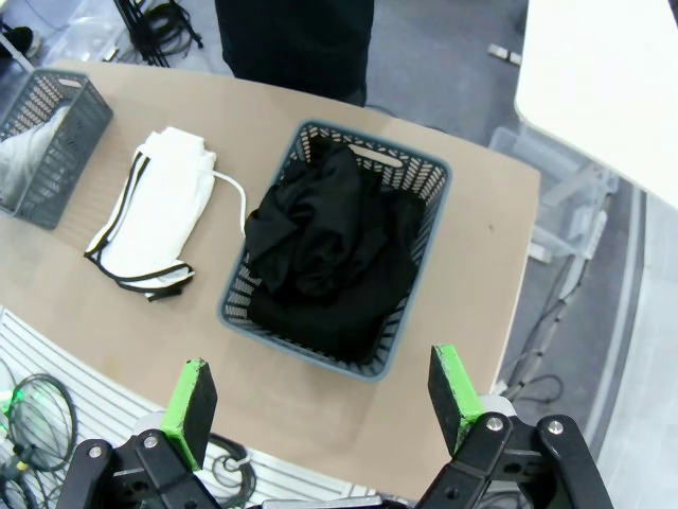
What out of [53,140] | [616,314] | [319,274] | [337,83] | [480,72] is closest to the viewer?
[319,274]

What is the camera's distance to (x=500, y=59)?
1.699 meters

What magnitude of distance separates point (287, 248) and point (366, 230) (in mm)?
111

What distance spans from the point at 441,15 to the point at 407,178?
179.6 cm

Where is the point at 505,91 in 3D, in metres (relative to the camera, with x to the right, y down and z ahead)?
(0.825, -0.850, 1.656)

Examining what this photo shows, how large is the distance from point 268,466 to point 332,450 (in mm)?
201

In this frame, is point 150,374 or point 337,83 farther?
point 337,83

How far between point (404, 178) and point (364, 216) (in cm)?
9.5

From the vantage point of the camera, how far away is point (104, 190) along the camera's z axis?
0.631 meters

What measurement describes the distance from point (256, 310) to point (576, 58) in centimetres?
88.7

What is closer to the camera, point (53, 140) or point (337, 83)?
point (53, 140)

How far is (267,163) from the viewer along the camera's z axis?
630 millimetres

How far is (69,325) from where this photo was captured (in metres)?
0.581

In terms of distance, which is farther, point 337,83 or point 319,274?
point 337,83

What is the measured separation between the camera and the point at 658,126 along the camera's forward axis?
2.165ft

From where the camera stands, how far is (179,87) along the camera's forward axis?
2.205 feet

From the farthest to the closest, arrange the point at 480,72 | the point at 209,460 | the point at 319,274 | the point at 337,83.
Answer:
1. the point at 480,72
2. the point at 337,83
3. the point at 209,460
4. the point at 319,274

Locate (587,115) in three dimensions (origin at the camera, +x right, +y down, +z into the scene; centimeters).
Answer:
(53.3, -31.9, 66.4)

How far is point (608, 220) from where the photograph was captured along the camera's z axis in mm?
1521

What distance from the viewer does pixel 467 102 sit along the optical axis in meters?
1.643

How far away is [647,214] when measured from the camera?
1.458 metres

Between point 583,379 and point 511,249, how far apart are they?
1.223m

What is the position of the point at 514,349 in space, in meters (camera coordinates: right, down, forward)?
(0.714, 0.349, 1.437)
